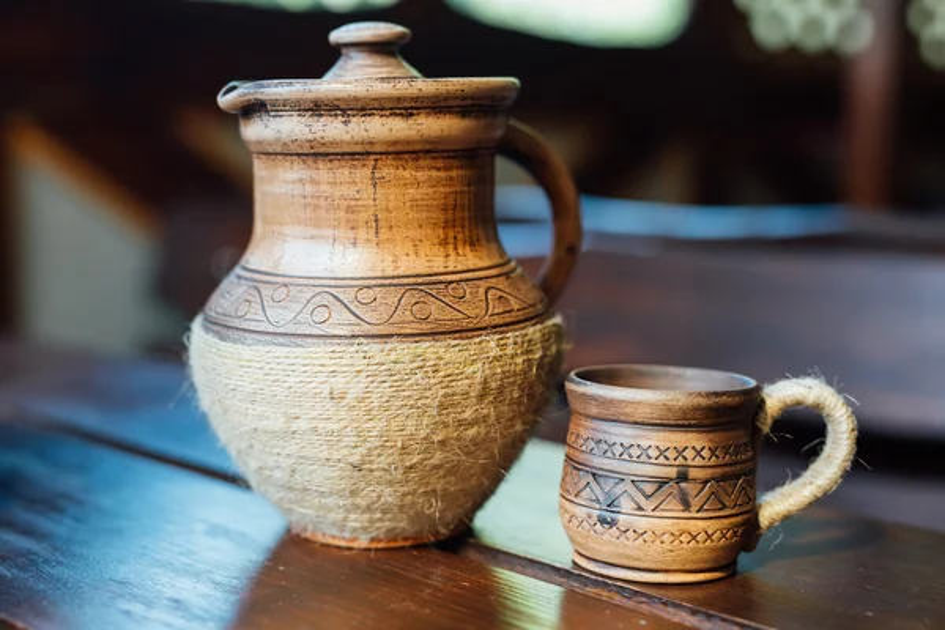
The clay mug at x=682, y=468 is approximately 5.3 inches in width.
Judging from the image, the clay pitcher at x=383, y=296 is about 9.4 inches long.
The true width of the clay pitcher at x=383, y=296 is 6.2 inches.
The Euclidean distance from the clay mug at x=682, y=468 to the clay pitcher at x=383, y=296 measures 6.1 inches.
